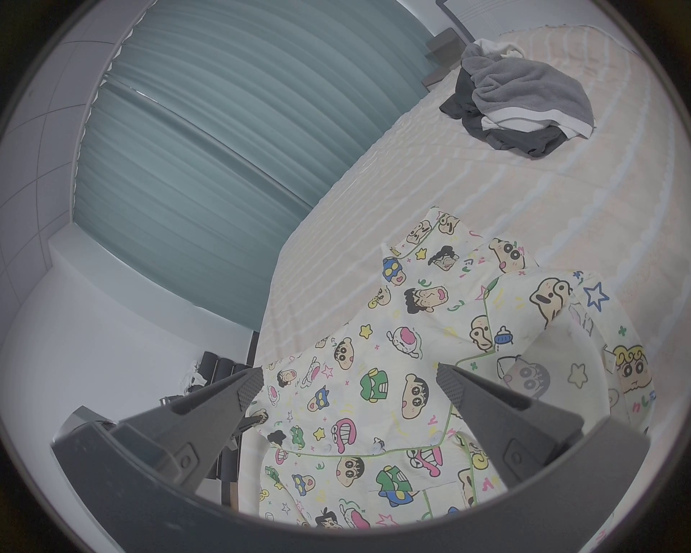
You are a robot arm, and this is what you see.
Depth reading at the surface at x=366, y=411?
Answer:
22 centimetres.
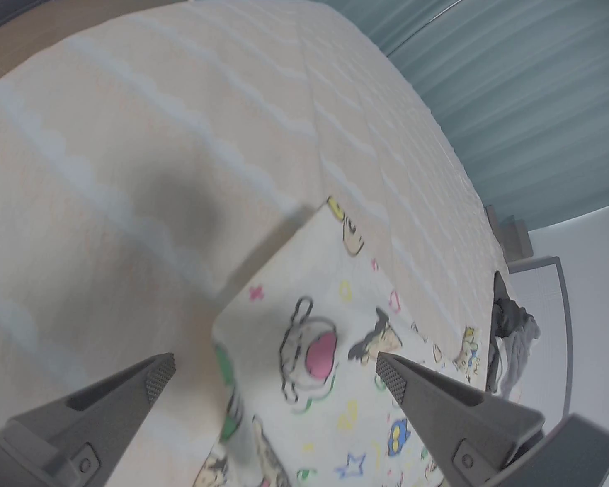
Depth reading at the surface at x=304, y=81?
Answer:
22 centimetres.
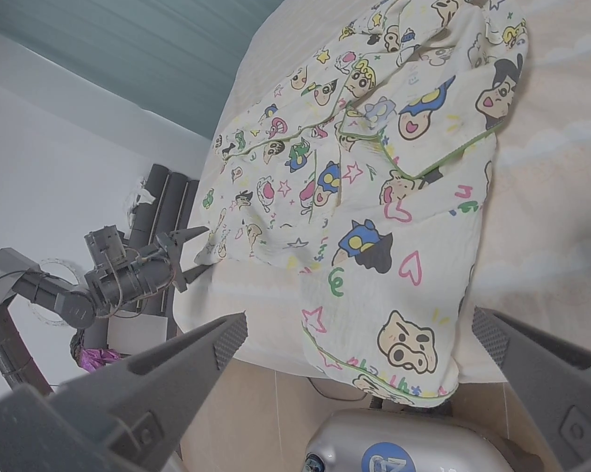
Depth reading at the surface at x=207, y=10?
Answer:
116 centimetres.
